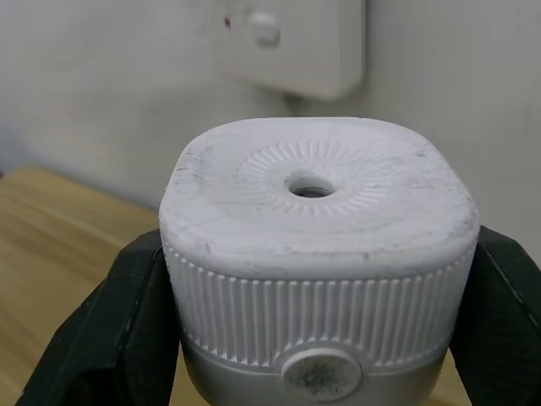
> Camera distance of the mosquito repellent heater at (315,254)? Spell it out.
Six centimetres
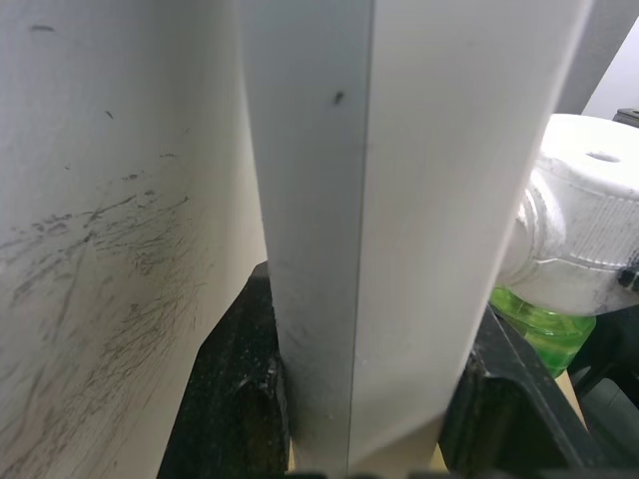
> Camera distance of the surface at (400,357)? Spell it out.
Six centimetres
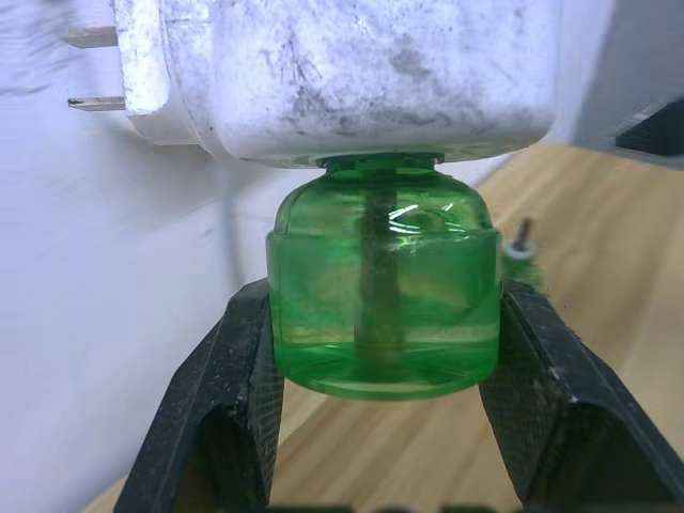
> Camera distance of the heater at (353,75)? Spell it out.
Five centimetres
